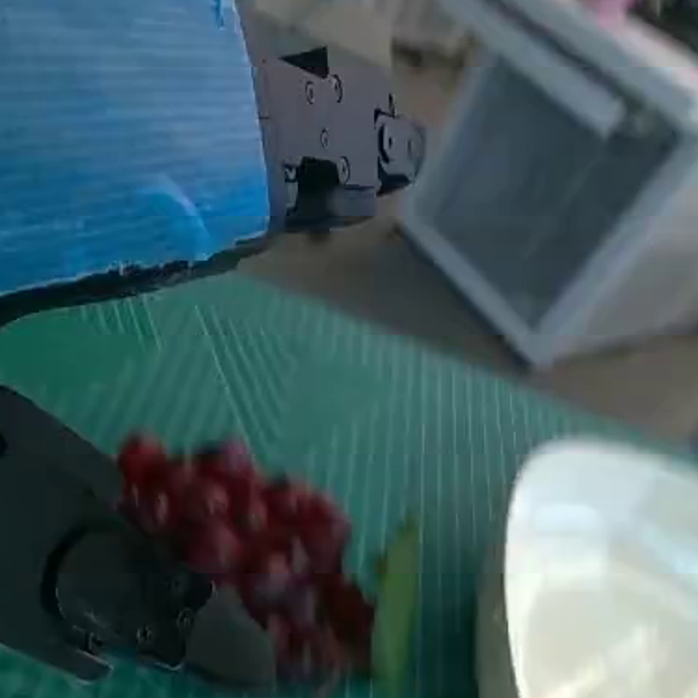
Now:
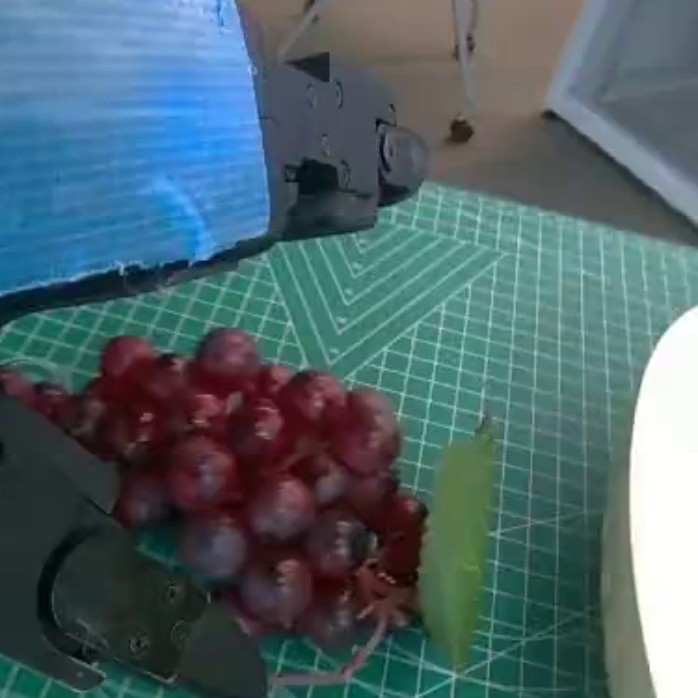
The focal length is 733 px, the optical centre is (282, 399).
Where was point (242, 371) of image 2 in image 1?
[238, 473]
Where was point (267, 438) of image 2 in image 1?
[260, 527]
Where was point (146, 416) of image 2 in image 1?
[164, 502]
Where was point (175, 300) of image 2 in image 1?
[145, 395]
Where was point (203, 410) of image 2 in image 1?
[210, 502]
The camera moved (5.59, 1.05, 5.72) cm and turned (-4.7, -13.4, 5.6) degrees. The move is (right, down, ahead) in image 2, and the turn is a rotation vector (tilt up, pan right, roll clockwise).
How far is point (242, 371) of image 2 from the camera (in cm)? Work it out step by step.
Same point in image 1: (238, 473)
Lens distortion: small
Corrected for the turn = (238, 473) rotated by (4.7, 13.4, -5.6) degrees = (415, 409)
Shift in x = 415 - 242 = 173 px
Pixels from centre = 415 - 282 = 133 px
Depth = (focal length * move right - pixels from centre * move ahead) / shift = (733 * 5.59 - 133 * 5.72) / 173 = (4097.47 - 760.76) / 173 = 3336.71 / 173 = 19.3 cm
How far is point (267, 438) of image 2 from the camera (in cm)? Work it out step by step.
Same point in image 1: (260, 527)
Lens distortion: small
Corrected for the turn = (260, 527) rotated by (4.7, 13.4, -5.6) degrees = (443, 461)
Shift in x = 443 - 267 = 176 px
Pixels from centre = 443 - 282 = 161 px
Depth = (focal length * move right - pixels from centre * move ahead) / shift = (733 * 5.59 - 161 * 5.72) / 176 = (4097.47 - 920.92) / 176 = 3176.55 / 176 = 18.0 cm
